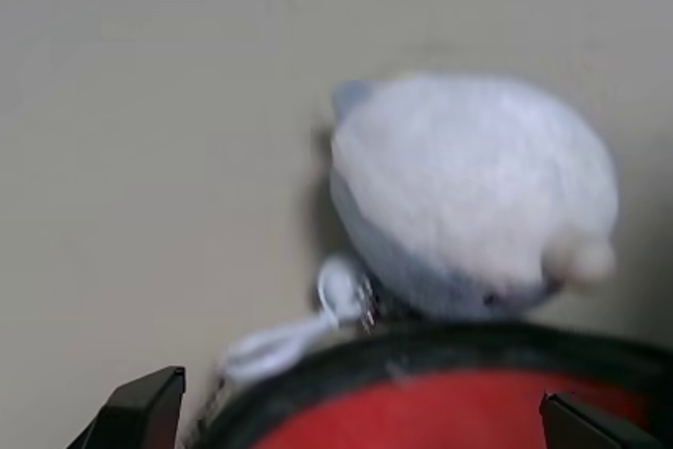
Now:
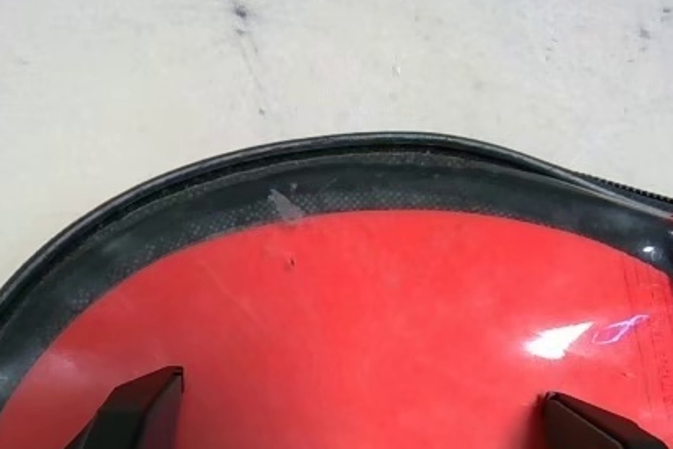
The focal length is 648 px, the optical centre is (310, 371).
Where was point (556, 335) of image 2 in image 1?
out of view
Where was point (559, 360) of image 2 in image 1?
out of view
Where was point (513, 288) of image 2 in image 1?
hidden
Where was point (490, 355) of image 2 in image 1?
out of view
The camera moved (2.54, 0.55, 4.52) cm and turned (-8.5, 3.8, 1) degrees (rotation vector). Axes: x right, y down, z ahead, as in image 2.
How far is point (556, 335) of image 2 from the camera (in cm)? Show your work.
Match in image 1: out of view, so can't triangulate
Estimated depth: about 13.0 cm
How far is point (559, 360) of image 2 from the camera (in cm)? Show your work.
Match in image 1: out of view, so can't triangulate
Estimated depth: about 12.8 cm
